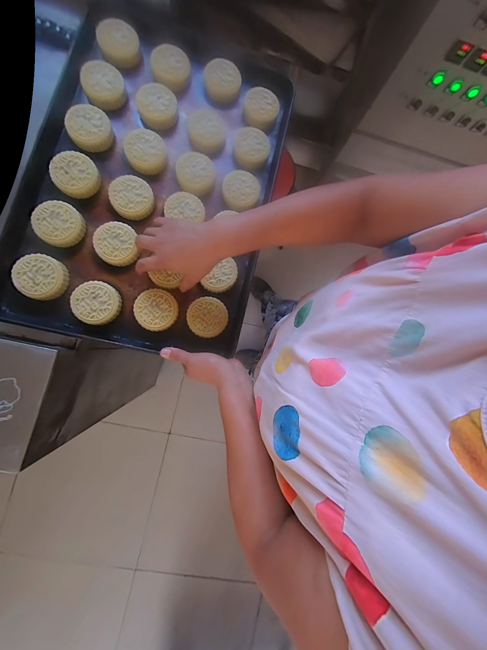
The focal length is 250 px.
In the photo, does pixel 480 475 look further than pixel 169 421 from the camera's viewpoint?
No

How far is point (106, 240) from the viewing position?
1.419ft

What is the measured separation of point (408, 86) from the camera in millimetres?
740

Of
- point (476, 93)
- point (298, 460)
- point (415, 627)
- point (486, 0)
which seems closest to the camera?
point (415, 627)

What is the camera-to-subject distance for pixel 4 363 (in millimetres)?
385

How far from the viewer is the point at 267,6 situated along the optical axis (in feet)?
2.052

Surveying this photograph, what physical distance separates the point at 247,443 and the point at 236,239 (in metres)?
0.272

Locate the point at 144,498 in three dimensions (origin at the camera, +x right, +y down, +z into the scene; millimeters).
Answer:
(-507, 899, 1366)

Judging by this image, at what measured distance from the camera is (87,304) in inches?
16.61

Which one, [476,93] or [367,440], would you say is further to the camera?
[476,93]

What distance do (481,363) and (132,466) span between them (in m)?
1.616

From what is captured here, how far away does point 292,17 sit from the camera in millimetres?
643

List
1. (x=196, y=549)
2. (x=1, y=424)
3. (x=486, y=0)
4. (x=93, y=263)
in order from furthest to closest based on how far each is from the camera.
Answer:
1. (x=196, y=549)
2. (x=486, y=0)
3. (x=93, y=263)
4. (x=1, y=424)

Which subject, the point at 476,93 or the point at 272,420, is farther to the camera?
the point at 476,93

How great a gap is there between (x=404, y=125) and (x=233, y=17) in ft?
2.088

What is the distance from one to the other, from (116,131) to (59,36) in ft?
0.634

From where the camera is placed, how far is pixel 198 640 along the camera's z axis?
3.919 ft

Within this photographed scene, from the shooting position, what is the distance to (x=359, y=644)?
13.7 cm

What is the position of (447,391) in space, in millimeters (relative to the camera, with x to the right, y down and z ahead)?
(139, 45, 167)

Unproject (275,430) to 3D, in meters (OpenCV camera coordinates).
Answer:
(0.034, 0.105, 0.255)

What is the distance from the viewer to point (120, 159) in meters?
0.467

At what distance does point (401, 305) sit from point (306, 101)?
1575 mm

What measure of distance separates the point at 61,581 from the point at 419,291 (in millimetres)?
1755
